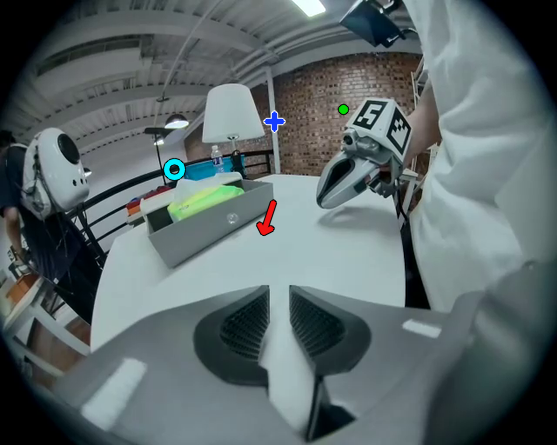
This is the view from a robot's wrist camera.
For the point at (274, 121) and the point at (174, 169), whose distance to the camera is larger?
The point at (274, 121).

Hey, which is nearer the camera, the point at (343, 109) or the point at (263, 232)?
The point at (263, 232).

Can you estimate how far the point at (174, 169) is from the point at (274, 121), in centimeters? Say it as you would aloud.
One hundred ninety-two centimetres.

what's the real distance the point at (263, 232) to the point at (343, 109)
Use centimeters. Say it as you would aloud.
Two hundred twenty-five centimetres.

